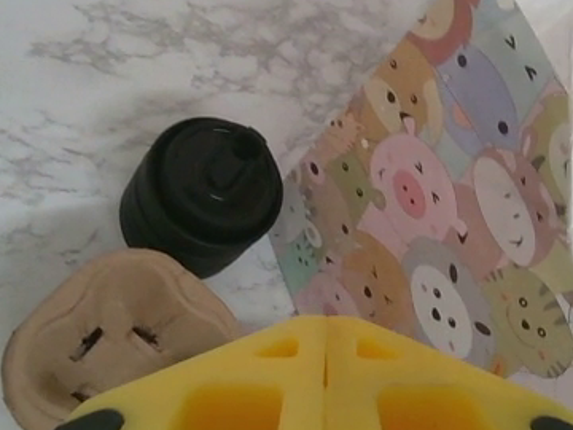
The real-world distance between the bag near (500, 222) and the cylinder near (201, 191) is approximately 17 cm.
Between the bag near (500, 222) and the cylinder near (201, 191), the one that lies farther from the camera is the cylinder.
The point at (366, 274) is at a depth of 38 cm.
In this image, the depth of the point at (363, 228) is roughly 37 cm.
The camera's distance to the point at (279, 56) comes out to 53 cm.
